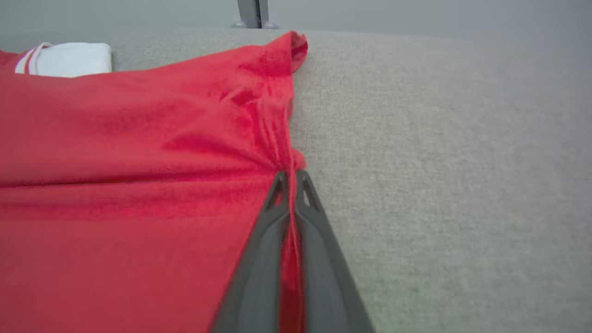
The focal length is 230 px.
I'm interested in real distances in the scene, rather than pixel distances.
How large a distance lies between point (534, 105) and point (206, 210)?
0.247m

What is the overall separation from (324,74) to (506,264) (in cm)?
16.3

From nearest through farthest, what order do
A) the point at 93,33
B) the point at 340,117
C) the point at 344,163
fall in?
the point at 344,163, the point at 340,117, the point at 93,33

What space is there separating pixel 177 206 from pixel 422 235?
0.120 meters

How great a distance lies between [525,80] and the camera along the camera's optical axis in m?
0.189

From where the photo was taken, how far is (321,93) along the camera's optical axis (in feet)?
0.550

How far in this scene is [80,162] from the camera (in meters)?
0.114

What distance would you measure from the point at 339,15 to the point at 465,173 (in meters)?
0.458

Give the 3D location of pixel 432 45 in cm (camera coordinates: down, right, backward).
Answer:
(-11.8, 13.8, -22.1)

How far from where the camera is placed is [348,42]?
22.0 cm

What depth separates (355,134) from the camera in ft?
0.471

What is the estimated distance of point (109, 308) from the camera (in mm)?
88

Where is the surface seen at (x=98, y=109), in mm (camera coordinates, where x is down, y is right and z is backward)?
(-32, -116, -130)

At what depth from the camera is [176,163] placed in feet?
0.380

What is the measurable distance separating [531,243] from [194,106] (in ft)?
0.641

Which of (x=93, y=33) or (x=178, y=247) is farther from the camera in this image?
(x=93, y=33)

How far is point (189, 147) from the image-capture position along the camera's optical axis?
0.406ft

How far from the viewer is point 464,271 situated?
0.326 feet

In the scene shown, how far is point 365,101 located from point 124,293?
173 mm

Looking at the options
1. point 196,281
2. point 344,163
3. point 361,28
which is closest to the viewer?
point 196,281

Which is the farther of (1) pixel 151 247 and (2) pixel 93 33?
(2) pixel 93 33

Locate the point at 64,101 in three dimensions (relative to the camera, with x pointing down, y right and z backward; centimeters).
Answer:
(-3.7, -13.7, -12.9)
